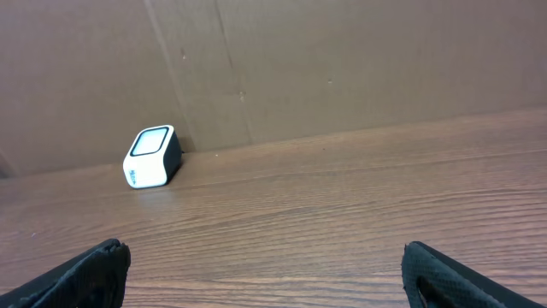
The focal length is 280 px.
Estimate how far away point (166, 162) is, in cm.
56.1
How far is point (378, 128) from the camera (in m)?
0.592
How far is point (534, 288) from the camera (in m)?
0.240
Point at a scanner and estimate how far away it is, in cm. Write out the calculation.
Position in the image: (152, 158)
Endpoints: (123, 162), (182, 152)
Size in pixels = sqrt((182 - 123)**2 + (162 - 152)**2) = 60 px
Actual size ~ 12.4 cm
Depth = focal length * actual size / size in pixels = 280 * 12.4 / 60 = 57.9 cm
